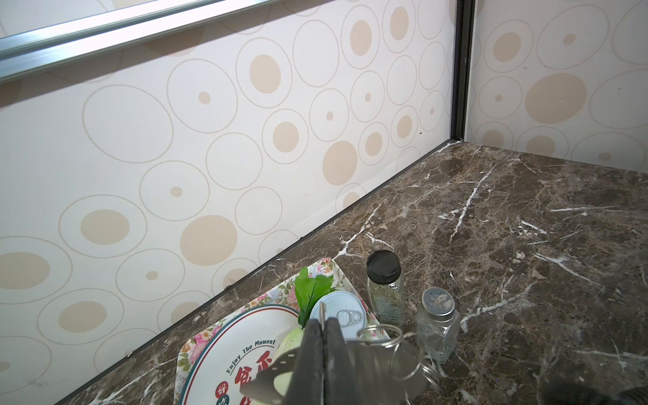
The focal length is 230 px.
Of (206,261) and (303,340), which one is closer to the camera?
(303,340)

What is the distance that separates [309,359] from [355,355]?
16.5cm

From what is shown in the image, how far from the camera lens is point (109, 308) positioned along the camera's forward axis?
401 millimetres

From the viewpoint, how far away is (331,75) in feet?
1.55

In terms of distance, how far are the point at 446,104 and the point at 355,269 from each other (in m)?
0.57

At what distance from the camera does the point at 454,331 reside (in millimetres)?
260

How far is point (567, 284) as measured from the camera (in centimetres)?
30.8

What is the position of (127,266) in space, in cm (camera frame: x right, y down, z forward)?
(-33.9, 10.4, 39.6)

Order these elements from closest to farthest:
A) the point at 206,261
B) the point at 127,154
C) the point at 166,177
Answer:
the point at 127,154 < the point at 166,177 < the point at 206,261

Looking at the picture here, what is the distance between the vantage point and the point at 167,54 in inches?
13.01

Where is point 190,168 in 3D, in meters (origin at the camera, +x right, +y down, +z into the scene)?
(-0.230, -0.056, 0.398)

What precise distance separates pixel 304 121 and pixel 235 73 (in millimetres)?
152

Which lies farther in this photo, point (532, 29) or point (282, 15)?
point (532, 29)

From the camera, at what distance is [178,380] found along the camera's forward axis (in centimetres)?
33.8

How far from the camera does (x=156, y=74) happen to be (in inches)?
13.06

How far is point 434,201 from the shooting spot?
507mm

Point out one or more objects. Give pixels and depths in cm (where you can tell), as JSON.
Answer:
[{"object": "glass shaker", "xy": [438, 326]}, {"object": "tray", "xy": [207, 336], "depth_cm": 38.4}]

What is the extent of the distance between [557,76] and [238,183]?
0.73 meters
